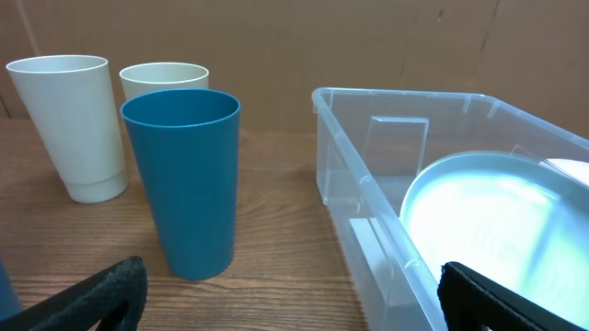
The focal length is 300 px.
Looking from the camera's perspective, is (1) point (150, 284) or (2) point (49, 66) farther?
(2) point (49, 66)

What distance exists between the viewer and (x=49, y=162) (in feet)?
1.507

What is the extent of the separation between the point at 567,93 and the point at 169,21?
78.3 cm

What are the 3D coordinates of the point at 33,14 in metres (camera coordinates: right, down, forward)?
(-0.442, -0.257, 0.500)

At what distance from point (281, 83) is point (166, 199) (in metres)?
0.396

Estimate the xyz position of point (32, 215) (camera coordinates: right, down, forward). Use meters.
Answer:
(-0.314, 0.059, 0.354)

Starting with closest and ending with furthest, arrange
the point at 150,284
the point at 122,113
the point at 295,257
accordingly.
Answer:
the point at 122,113
the point at 150,284
the point at 295,257

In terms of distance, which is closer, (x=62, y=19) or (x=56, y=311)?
(x=56, y=311)

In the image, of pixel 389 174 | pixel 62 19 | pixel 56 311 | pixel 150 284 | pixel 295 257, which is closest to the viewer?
pixel 56 311

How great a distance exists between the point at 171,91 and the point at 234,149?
0.085 meters

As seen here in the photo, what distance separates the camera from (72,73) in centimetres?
29.4

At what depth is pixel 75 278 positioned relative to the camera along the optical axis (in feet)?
0.931

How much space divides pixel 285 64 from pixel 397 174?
0.284m

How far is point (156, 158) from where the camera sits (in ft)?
0.693

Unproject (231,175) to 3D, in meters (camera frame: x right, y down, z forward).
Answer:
(-0.054, 0.007, 0.252)

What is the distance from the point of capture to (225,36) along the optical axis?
1.736 ft

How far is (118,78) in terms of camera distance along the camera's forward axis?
561mm

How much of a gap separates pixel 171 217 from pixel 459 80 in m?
0.584

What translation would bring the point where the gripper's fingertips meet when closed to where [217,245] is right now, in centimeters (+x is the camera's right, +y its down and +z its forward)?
(-7.1, 4.0, 18.2)

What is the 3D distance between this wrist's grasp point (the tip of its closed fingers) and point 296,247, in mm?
249

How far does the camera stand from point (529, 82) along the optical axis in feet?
1.937

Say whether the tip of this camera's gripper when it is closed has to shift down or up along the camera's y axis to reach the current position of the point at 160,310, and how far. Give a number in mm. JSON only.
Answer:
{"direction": "down", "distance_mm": 93}

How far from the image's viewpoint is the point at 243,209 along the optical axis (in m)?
0.392

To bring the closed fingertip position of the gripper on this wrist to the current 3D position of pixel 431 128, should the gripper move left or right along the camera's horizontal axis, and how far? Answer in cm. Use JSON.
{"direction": "right", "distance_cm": 19.5}

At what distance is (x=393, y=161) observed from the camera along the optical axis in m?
0.450

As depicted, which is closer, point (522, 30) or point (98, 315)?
point (98, 315)

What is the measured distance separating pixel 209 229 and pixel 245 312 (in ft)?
0.266
